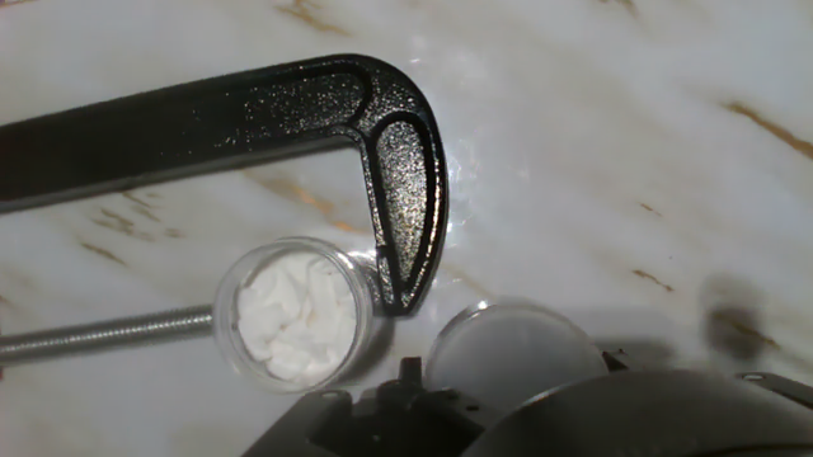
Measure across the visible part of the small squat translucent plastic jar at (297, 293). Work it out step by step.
Physical span: about 6.7 cm
Opposite edges: (297, 238), (297, 392)
Apparent span = 392 - 238 = 154 px
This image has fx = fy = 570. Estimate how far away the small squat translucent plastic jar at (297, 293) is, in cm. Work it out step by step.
Depth = focal length * physical span / apparent span = 570 * 6.7 / 154 = 24.8 cm
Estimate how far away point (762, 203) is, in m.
0.294
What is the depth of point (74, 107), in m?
0.324
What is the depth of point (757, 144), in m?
0.295
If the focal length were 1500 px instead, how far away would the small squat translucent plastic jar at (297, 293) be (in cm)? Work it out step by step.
Depth = focal length * physical span / apparent span = 1500 * 6.7 / 154 = 65.3 cm
